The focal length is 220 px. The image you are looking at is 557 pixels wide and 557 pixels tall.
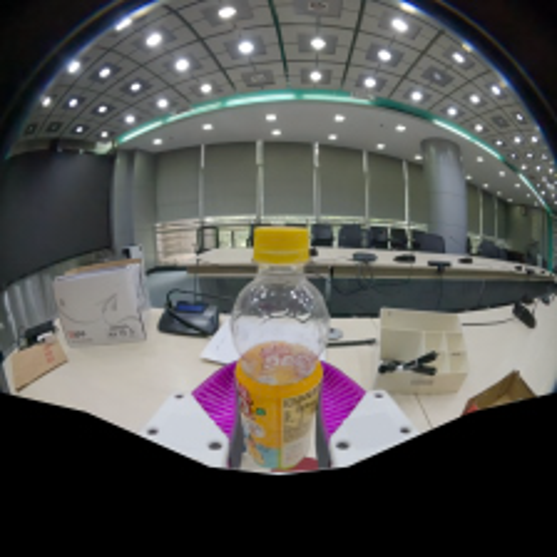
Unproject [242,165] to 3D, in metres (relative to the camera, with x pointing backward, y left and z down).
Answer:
(-4.654, 0.868, -2.681)

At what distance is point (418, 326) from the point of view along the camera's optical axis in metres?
0.428

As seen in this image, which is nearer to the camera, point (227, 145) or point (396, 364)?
point (396, 364)

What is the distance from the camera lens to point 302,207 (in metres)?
5.058

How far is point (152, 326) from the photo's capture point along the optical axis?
632 millimetres

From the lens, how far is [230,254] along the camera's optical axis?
6.987 feet

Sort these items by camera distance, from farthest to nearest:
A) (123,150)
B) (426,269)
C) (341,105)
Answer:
(123,150) → (341,105) → (426,269)

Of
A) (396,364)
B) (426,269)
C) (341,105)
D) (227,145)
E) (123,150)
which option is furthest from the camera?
(227,145)

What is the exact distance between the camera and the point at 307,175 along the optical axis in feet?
15.878

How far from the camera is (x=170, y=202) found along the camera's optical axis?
15.411 feet

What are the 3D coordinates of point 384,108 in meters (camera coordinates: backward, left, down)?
(-2.334, -1.702, -2.740)

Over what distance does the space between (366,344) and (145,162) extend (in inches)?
216.43

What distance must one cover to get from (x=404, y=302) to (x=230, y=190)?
4477 mm

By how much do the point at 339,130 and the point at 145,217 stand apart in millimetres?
4660

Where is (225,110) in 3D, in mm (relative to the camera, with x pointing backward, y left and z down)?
(-2688, 884, -2746)

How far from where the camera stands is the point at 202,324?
607 mm

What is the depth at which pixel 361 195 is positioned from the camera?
16.447ft

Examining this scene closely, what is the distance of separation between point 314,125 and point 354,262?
336.0 cm

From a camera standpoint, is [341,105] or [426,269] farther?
[341,105]

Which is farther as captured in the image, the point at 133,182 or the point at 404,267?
the point at 133,182

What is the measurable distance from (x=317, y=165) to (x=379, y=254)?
12.322 feet

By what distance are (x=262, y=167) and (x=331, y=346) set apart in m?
5.061

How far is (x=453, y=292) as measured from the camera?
1688mm
